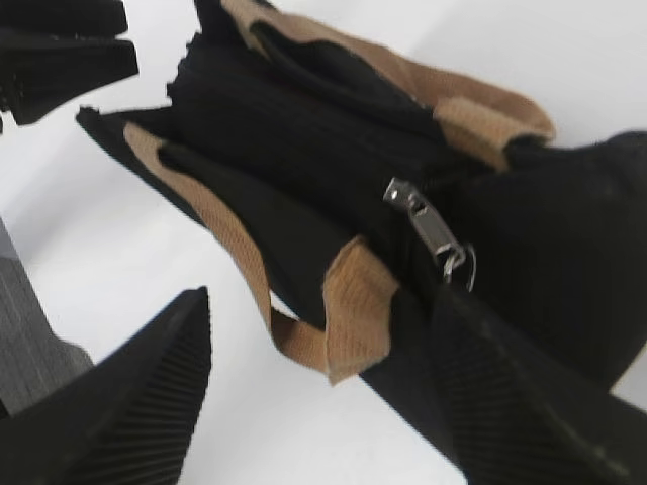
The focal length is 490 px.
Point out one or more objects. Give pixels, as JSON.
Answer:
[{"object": "black bag", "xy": [304, 132]}]

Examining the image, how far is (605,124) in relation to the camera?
30.6 cm

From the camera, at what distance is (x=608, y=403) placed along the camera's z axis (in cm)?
7.3

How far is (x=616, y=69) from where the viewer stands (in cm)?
31.2

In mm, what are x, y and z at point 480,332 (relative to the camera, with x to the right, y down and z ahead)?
(29, 20, 94)

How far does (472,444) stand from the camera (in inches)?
3.77

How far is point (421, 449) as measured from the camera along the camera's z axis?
0.994 ft

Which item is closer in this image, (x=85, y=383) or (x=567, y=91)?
(x=85, y=383)

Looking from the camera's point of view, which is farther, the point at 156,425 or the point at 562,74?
the point at 562,74

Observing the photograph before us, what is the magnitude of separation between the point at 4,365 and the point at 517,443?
1910 mm

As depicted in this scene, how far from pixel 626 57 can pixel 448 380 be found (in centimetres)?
29.3

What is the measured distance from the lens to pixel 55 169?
62.5cm

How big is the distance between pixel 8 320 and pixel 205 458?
161.2 cm

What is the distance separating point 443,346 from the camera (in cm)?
11.0

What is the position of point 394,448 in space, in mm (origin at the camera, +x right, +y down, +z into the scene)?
(43, 140, 311)

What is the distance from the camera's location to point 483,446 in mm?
90

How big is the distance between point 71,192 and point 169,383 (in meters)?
0.569

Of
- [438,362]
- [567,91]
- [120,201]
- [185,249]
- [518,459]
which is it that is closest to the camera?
[518,459]
